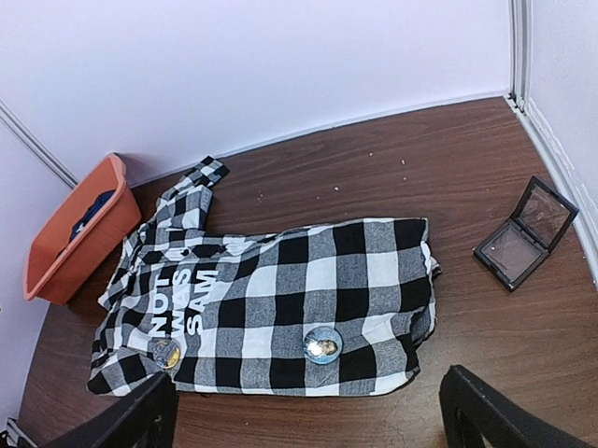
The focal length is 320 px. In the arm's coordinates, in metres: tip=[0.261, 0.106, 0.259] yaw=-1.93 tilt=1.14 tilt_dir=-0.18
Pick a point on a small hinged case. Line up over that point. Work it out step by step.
Small hinged case: pixel (524, 242)
Spot straight below the gripper: (398, 419)
Gap right in the picture ≈ 0.185 m
Gap up in the picture ≈ 0.164 m
Picture right, in the arm's axes = (cos(yaw), sin(yaw)) = (cos(-1.93), sin(-1.93)) = (-0.352, -0.936)
Picture up, in the arm's axes = (-sin(yaw), cos(yaw)) = (0.936, -0.352)
Move = gap right × picture right + gap up × picture up = 0.185 × (-0.352, -0.936) + 0.164 × (0.936, -0.352) = (0.088, -0.231) m
New position = tip + move = (0.261, 0.106) + (0.088, -0.231) = (0.349, -0.125) m
Length of the move = √(0.088² + (-0.231)²) = 0.247 m
Lined up before moving (within 0.02 m)? 0.247 ≥ 0.02, so no
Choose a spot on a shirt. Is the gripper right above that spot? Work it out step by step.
Shirt: pixel (217, 312)
Spot straight below the gripper: (398, 419)
Gap right in the picture ≈ -0.199 m
Gap up in the picture ≈ 0.139 m
Picture right, in the arm's axes = (cos(yaw), sin(yaw)) = (cos(-1.93), sin(-1.93)) = (-0.352, -0.936)
Picture up, in the arm's axes = (-sin(yaw), cos(yaw)) = (0.936, -0.352)
Move = gap right × picture right + gap up × picture up = -0.199 × (-0.352, -0.936) + 0.139 × (0.936, -0.352) = (0.200, 0.137) m
New position = tip + move = (0.261, 0.106) + (0.200, 0.137) = (0.461, 0.243) m
Length of the move = √(0.200² + 0.137²) = 0.242 m
Lined up (within 0.02 m)? 0.242 ≥ 0.02, so no
